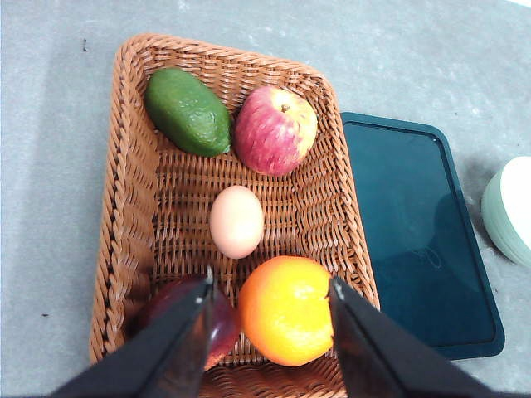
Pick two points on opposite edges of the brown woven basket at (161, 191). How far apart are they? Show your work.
Actual span ≈ 20.4 cm
Edge pixels: (103, 201), (346, 154)
Span in the image = √((346 − 103)² + (201 − 154)²) = 248 px
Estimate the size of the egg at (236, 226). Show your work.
Actual span ≈ 5.8 cm
Edge pixels: (236, 186), (236, 258)
Span in the image = 258 − 186 = 72 px
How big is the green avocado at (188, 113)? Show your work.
Actual span ≈ 8.4 cm
Edge pixels: (150, 79), (228, 149)
Span in the image = √((228 − 150)² + (149 − 79)²) = 105 px
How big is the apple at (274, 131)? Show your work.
Actual span ≈ 7.5 cm
Edge pixels: (255, 170), (293, 94)
Span in the image = √((293 − 255)² + (170 − 94)²) = 85 px
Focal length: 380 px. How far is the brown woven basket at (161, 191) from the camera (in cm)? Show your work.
Distance from the camera = focal length × actual span / span in the image = 380 × 20.4 / 248 = 31.3 cm
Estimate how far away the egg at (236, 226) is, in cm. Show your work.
Distance from the camera = focal length × actual span / span in the image = 380 × 5.8 / 72 = 30.6 cm
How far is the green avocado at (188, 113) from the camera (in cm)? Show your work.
Distance from the camera = focal length × actual span / span in the image = 380 × 8.4 / 105 = 30.4 cm
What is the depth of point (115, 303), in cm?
22.6
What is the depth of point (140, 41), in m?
0.312
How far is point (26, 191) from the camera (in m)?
0.295
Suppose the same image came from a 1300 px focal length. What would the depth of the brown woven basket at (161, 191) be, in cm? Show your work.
Distance from the camera = focal length × actual span / span in the image = 1300 × 20.4 / 248 = 106.9 cm
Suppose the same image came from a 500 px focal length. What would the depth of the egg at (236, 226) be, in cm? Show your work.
Distance from the camera = focal length × actual span / span in the image = 500 × 5.8 / 72 = 40.3 cm
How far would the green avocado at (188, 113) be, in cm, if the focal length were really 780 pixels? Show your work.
Distance from the camera = focal length × actual span / span in the image = 780 × 8.4 / 105 = 62.4 cm
